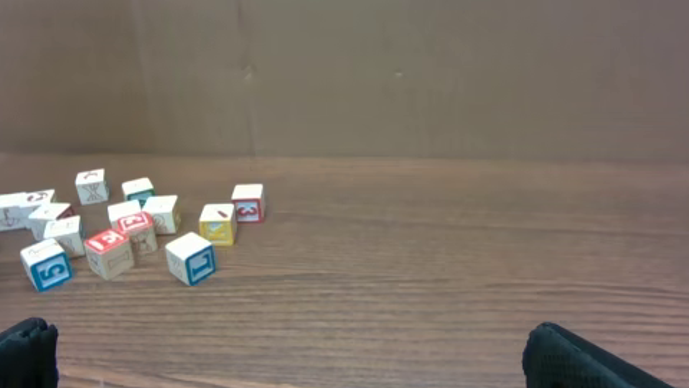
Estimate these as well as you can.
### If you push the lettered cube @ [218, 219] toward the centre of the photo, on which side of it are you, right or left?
left

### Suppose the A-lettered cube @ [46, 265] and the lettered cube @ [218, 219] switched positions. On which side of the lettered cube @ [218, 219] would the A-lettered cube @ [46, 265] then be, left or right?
right

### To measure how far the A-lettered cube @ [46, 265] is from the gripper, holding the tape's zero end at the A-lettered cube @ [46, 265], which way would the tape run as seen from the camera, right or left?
right

